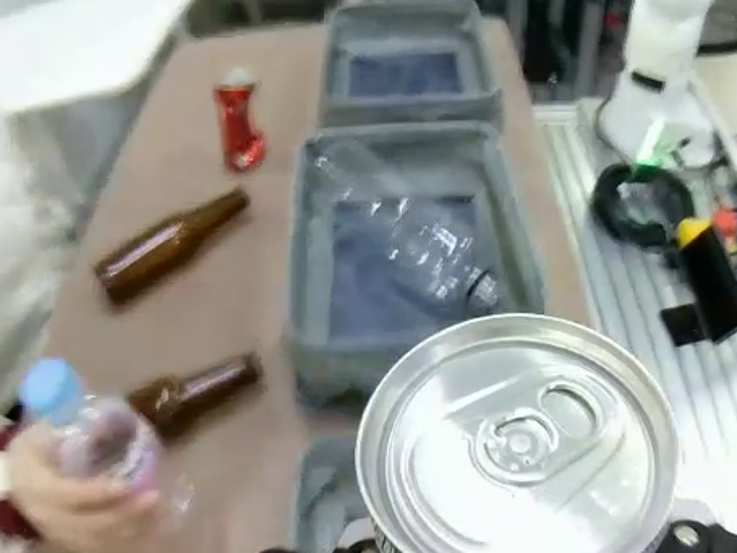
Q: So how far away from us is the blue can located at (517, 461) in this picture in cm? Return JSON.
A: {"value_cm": 10.2}
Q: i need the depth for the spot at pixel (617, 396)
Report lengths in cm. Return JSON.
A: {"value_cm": 10.8}
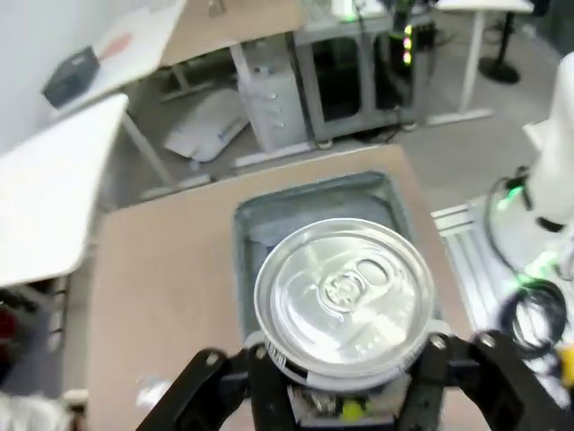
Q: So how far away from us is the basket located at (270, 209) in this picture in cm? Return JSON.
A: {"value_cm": 46.2}
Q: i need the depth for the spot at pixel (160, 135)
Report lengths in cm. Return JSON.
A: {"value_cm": 208.5}
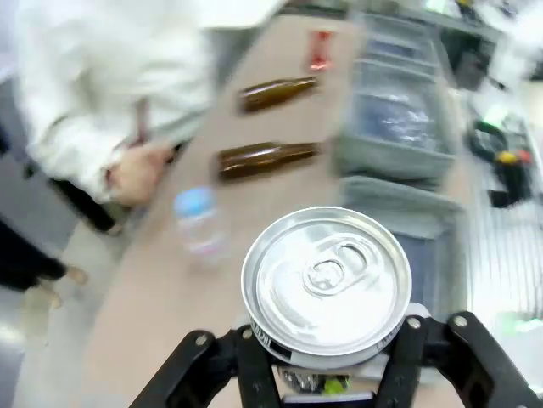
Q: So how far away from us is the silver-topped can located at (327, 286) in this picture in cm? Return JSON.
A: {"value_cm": 10.6}
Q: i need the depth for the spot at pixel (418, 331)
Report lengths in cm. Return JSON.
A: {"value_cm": 9.7}
